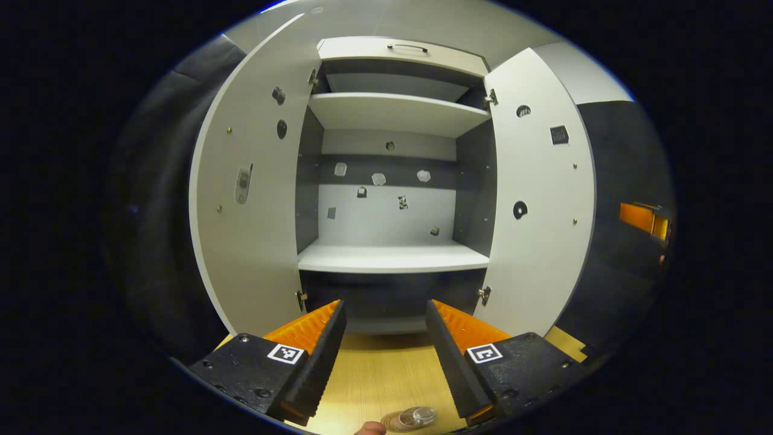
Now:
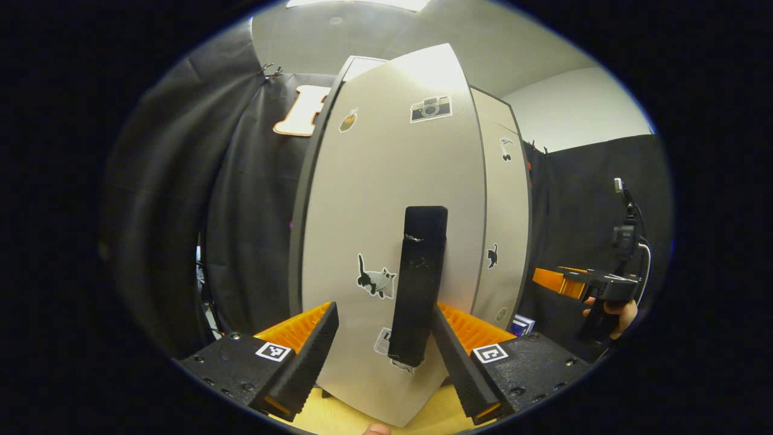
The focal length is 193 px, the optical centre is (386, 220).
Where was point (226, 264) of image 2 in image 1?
hidden
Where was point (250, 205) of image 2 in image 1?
hidden
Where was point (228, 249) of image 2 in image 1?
hidden
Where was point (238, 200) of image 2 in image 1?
hidden
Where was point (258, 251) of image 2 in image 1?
hidden
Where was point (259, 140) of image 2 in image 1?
hidden
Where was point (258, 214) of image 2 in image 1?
hidden
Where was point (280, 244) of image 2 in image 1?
hidden
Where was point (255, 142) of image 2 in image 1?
hidden
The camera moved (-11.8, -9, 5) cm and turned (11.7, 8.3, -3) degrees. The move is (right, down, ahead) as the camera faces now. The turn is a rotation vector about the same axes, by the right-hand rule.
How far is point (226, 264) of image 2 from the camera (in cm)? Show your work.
In image 1: hidden, so can't triangulate
Estimated depth: about 46.6 cm
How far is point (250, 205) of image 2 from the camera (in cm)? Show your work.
In image 1: hidden, so can't triangulate
Estimated depth: about 51.5 cm
